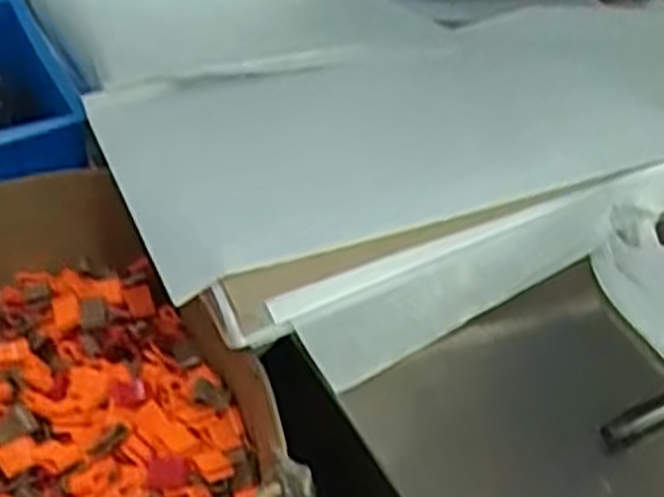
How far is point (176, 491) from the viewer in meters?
0.616

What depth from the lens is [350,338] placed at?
619 millimetres

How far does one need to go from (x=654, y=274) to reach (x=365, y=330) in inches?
8.75

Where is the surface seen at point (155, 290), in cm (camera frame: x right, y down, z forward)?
(-15.4, 3.7, 82.3)

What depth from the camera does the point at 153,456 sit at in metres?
0.644

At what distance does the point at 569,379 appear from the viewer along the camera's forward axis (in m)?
0.736

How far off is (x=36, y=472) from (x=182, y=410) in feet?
0.339

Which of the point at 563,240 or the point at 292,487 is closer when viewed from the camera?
the point at 292,487

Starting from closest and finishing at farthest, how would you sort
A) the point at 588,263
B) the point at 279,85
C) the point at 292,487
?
1. the point at 292,487
2. the point at 588,263
3. the point at 279,85

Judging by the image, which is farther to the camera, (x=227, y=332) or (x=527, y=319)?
(x=527, y=319)

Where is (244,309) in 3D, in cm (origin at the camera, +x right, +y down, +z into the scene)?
(-5.7, 4.0, 61.3)

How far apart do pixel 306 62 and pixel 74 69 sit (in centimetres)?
26.2

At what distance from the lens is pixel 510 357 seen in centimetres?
69.3

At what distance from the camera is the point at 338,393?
0.597 meters

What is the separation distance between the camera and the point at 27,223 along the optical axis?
864 millimetres

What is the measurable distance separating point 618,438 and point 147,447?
0.316 m

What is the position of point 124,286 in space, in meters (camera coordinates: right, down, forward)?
(-0.174, 0.032, 0.795)

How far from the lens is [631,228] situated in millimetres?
699

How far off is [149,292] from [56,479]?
210mm

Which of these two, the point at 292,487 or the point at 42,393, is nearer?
the point at 292,487

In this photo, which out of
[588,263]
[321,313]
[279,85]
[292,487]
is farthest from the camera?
[279,85]

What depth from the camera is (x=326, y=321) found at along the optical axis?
2.021 feet

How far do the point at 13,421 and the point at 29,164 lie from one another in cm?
28.6
